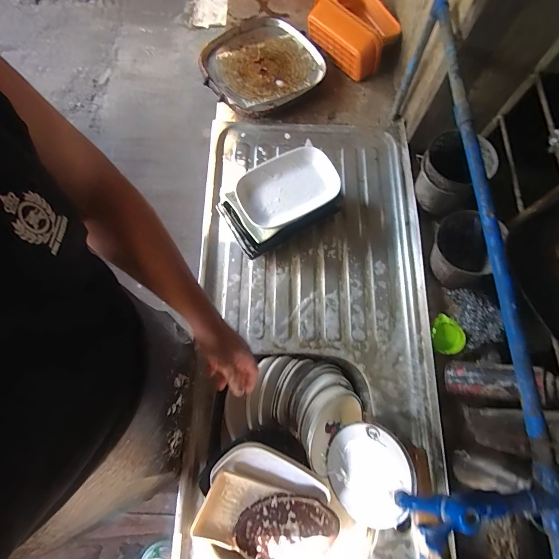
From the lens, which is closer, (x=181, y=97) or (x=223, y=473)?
(x=223, y=473)

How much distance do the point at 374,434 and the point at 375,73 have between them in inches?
35.98

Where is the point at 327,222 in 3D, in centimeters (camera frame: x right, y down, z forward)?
(11.8, -14.0, 83.1)

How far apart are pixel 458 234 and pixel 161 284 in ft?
1.96

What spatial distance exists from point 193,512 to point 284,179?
0.70m

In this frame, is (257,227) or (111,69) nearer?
(257,227)

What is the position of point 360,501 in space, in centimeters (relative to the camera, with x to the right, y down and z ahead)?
(15.3, 42.0, 64.2)

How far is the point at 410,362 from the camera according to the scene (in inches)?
28.63

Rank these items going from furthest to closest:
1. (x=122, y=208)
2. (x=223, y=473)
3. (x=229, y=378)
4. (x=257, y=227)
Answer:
(x=257, y=227) → (x=223, y=473) → (x=229, y=378) → (x=122, y=208)

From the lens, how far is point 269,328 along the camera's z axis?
746mm

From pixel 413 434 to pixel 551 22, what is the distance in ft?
2.55

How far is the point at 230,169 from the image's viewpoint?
868 mm

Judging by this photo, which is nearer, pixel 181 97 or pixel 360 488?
pixel 360 488

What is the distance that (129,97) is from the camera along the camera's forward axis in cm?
178.8

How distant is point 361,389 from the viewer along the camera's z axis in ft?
2.48

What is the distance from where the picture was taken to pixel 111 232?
1.472ft

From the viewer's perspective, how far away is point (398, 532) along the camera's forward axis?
0.63m

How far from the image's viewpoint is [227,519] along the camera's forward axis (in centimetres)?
63.2

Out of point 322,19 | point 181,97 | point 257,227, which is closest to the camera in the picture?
point 257,227

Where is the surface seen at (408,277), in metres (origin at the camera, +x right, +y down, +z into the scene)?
(0.299, -0.005, 0.784)

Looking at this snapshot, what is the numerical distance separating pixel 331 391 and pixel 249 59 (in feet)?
2.92

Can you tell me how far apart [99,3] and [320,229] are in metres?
2.21

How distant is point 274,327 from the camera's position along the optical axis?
2.455ft
